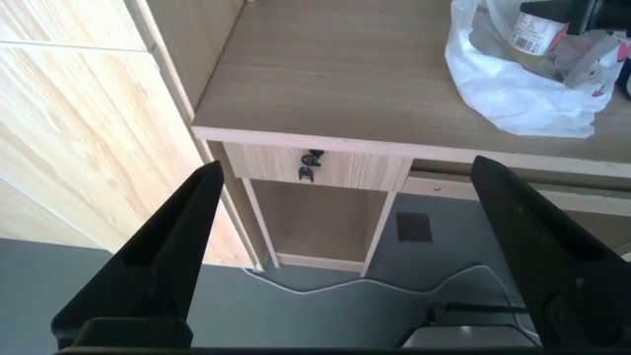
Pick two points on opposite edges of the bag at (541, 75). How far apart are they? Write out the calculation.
Physical span ~ 21.7 cm
Opposite edges: (448, 41), (609, 101)
Span in pixels = sqrt((609 - 448)**2 + (101 - 41)**2) = 172 px
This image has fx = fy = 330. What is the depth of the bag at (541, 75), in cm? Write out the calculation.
Depth = focal length * physical span / span in pixels = 330 * 21.7 / 172 = 41.6 cm
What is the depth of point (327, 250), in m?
0.967
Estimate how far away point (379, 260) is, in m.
1.080
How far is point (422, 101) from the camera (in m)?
0.477
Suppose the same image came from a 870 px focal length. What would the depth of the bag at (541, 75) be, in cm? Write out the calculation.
Depth = focal length * physical span / span in pixels = 870 * 21.7 / 172 = 109.8 cm
